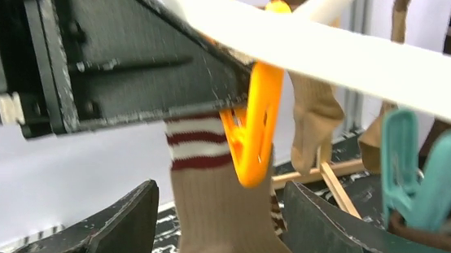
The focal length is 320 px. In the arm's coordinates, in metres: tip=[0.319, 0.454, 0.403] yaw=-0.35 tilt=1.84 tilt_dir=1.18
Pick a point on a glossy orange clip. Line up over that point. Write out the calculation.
Glossy orange clip: pixel (250, 124)
Going straight down, the gripper lands at: (218, 188)
Offset right in the image ≈ 0.018 m
Offset up in the image ≈ 0.000 m
Image right, in the arm's axes = (cos(yaw), sin(yaw)) = (cos(-0.35), sin(-0.35)) = (0.939, -0.343)
Image up, in the arm's axes = (-sin(yaw), cos(yaw)) = (0.343, 0.939)
Move = offset right × image right + offset up × image up = 0.018 × (0.939, -0.343) + 0.000 × (0.343, 0.939) = (0.017, -0.006) m
Target = tip + move = (0.319, 0.454) + (0.017, -0.006) = (0.336, 0.448) m
Distance to move = √(0.017² + (-0.006)²) = 0.018 m
Already lined up (within 0.02 m)? 0.018 < 0.02, so yes
